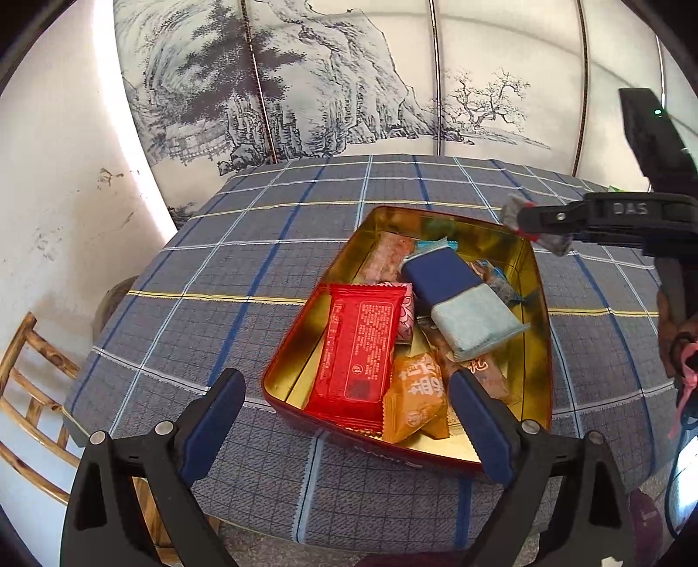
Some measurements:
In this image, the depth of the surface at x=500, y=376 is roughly 164 millimetres.
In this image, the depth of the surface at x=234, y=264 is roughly 328 millimetres.
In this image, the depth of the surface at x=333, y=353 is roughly 191 millimetres.
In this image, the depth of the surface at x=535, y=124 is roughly 535 millimetres.
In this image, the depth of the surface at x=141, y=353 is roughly 236 millimetres.
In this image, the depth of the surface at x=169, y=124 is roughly 598 millimetres.
